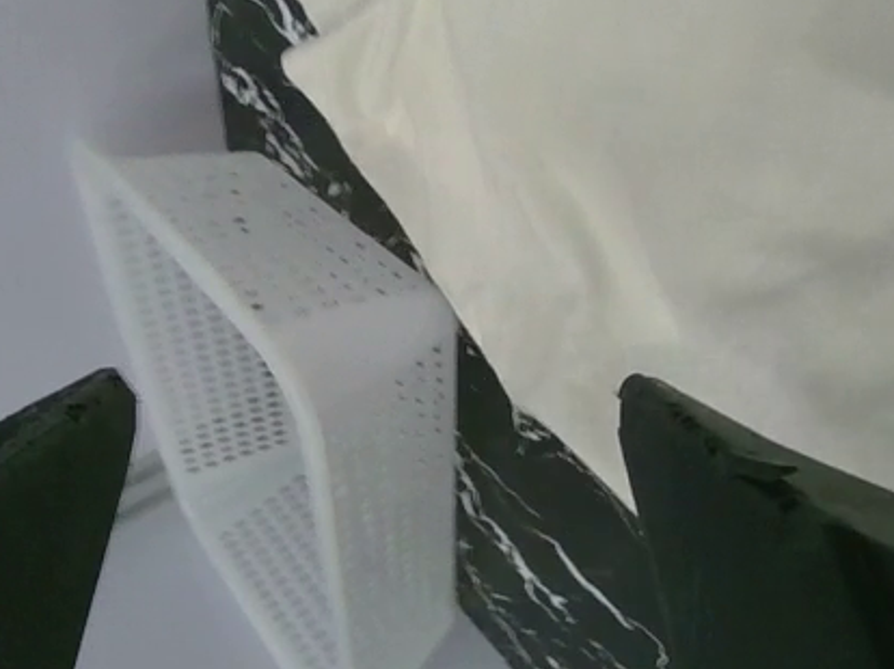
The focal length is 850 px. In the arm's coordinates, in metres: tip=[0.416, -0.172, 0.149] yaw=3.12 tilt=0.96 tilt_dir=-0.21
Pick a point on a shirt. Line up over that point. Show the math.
Shirt: at (668, 83)
Spot straight below the gripper: (823, 163)
Gap right in the picture ≈ -0.050 m
Gap up in the picture ≈ 0.000 m
Picture right, in the arm's axes = (cos(yaw), sin(yaw)) = (cos(3.12), sin(3.12)) = (-1.000, 0.022)
Picture up, in the arm's axes = (-sin(yaw), cos(yaw)) = (-0.022, -1.000)
Move = gap right × picture right + gap up × picture up = -0.050 × (-1.000, 0.022) + 0.000 × (-0.022, -1.000) = (0.050, -0.001) m
Target = tip + move = (0.416, -0.172) + (0.050, -0.001) = (0.466, -0.173) m
Distance to move = √(0.050² + (-0.001)²) = 0.050 m
Already lined up (within 0.02 m)? 0.050 ≥ 0.02, so no
